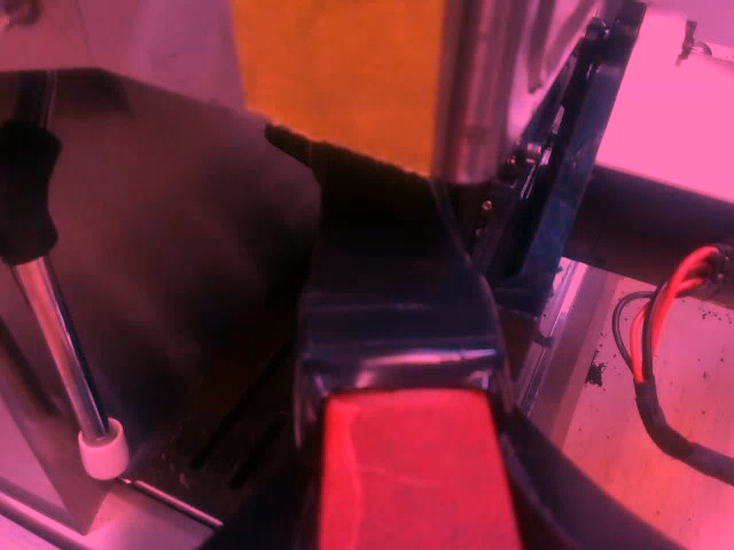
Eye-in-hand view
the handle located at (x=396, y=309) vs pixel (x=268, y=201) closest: the handle located at (x=396, y=309)
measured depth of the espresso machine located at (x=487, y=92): 0.074 m
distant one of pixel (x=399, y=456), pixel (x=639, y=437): pixel (x=639, y=437)
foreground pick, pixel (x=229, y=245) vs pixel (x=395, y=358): pixel (x=395, y=358)
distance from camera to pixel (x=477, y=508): 0.076 m
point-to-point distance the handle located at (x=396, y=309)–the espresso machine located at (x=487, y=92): 0.029 m
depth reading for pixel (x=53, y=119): 0.158 m
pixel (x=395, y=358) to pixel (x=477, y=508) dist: 0.020 m
